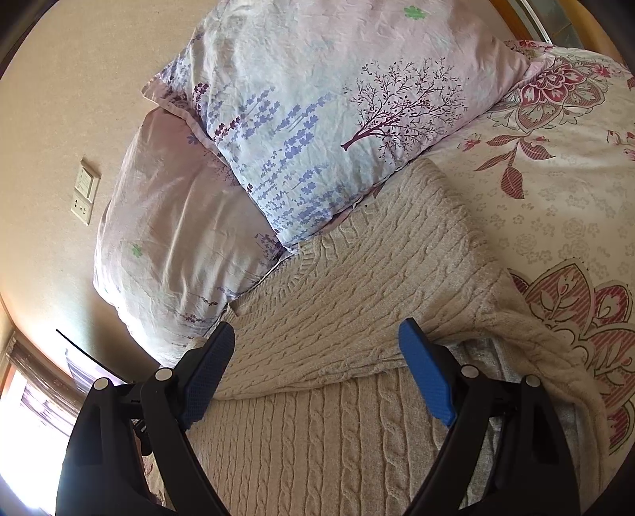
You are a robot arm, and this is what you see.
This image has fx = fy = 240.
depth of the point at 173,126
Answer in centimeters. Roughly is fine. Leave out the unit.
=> 28
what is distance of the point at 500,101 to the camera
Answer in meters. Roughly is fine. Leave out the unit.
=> 0.17
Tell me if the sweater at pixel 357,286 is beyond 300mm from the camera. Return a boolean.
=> False
